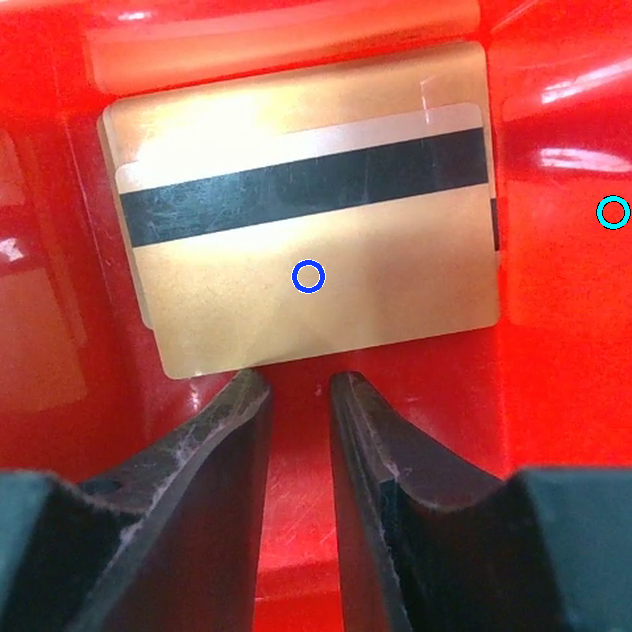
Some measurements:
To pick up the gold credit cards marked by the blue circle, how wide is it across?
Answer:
87 mm.
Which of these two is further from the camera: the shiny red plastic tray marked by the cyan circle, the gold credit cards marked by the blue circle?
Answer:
The gold credit cards.
